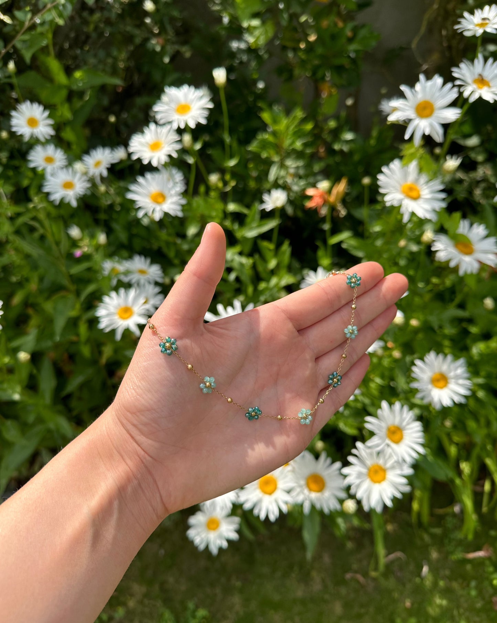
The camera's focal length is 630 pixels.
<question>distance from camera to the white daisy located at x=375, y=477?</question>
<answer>Its depth is about 25.7in.</answer>
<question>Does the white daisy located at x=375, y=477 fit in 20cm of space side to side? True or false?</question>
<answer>True.</answer>
